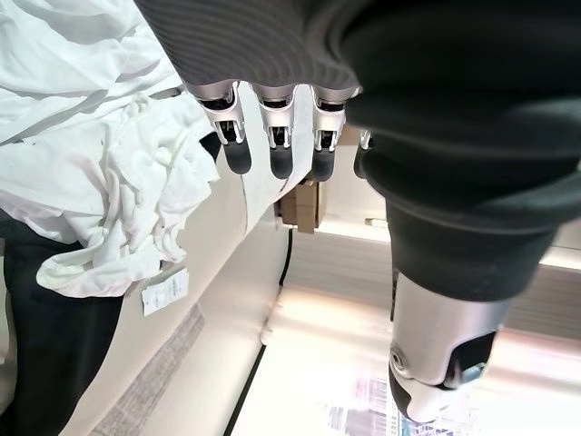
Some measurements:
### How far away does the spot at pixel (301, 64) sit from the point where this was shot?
Roughly 7.1 cm

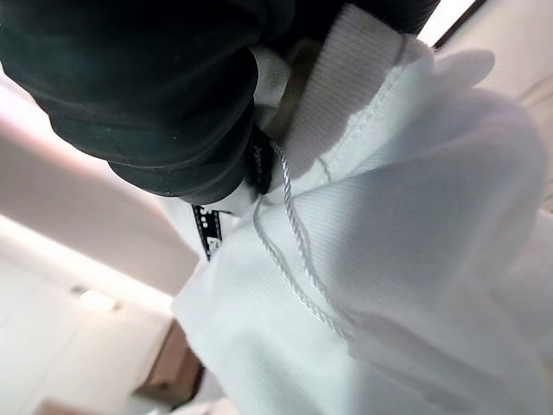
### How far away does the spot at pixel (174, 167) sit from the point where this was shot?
Roughly 6.6 cm

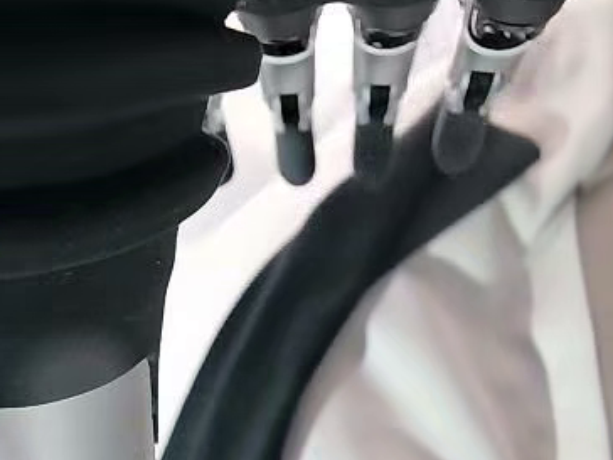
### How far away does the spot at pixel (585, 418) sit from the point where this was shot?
Roughly 34.4 cm

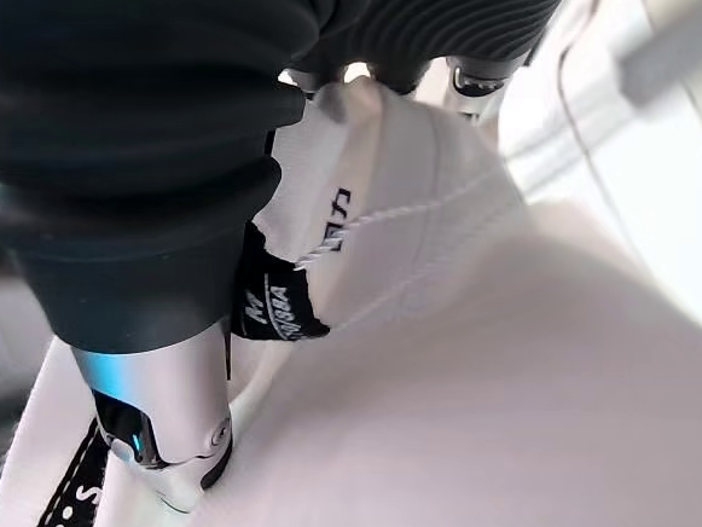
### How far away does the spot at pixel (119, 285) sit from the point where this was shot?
Roughly 8.5 cm

